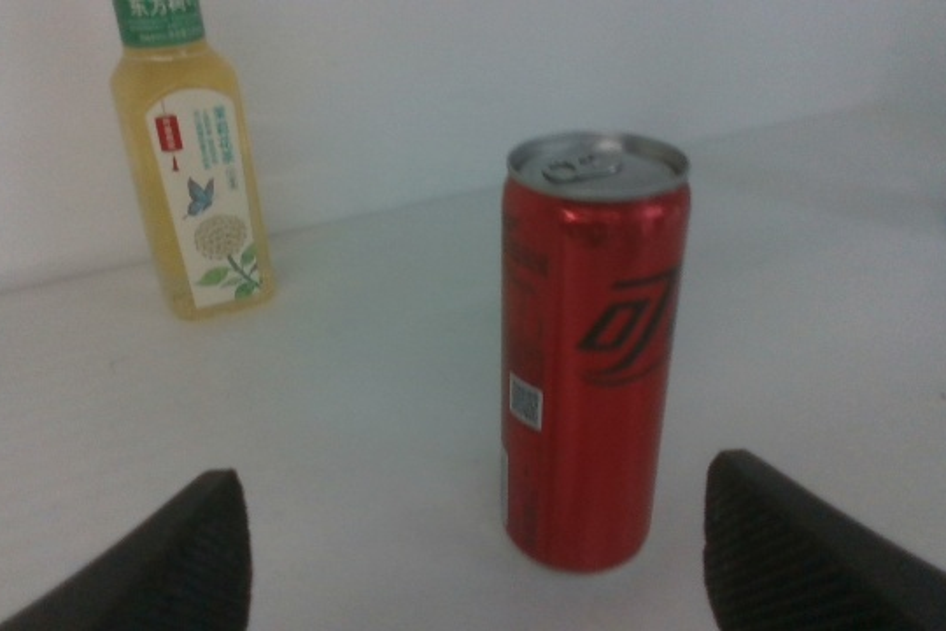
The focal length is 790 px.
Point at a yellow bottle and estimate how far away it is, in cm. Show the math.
Pixel: (193, 167)
Edge pixels: (132, 164), (249, 140)
Size in the image = √((249 − 132)² + (164 − 140)²) = 119 px
Physical size ≈ 5.9 cm
Distance from the camera = focal length × physical size ÷ size in the image = 790 × 5.9 ÷ 119 = 39.2 cm
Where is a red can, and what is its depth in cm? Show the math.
Pixel: (596, 351)
Edge pixels: (501, 352), (670, 352)
Size in the image = 670 − 501 = 169 px
Physical size ≈ 5.3 cm
Distance from the camera = focal length × physical size ÷ size in the image = 790 × 5.3 ÷ 169 = 24.8 cm
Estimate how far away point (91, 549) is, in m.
0.315
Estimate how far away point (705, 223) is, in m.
0.590
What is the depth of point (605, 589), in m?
0.290
